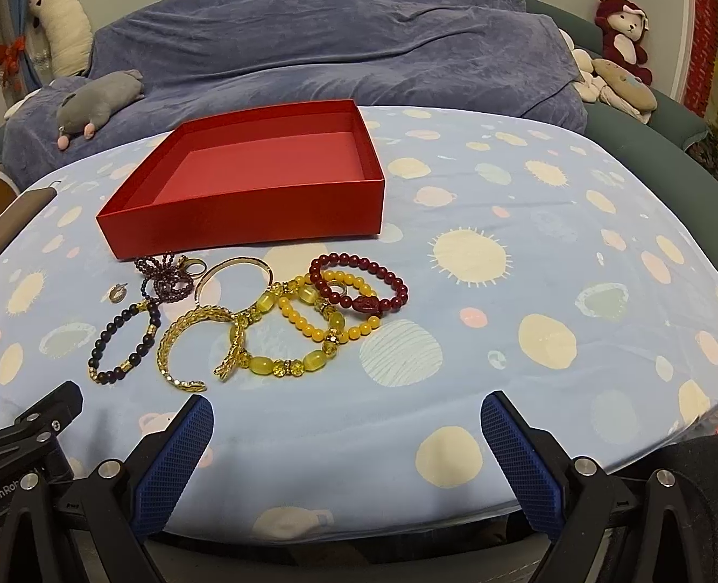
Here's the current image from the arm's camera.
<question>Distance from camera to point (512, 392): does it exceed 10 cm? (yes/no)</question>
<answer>Yes</answer>
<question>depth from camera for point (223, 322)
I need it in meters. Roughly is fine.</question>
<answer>Looks like 0.21 m.</answer>
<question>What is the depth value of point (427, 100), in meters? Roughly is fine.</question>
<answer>I'd estimate 0.89 m.</answer>
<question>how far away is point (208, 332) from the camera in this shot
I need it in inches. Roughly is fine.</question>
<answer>About 8 in from the camera.</answer>
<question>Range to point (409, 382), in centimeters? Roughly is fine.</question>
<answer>It's about 18 cm away.</answer>
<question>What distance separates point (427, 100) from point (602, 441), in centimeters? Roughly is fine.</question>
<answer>Roughly 100 cm in a straight line.</answer>
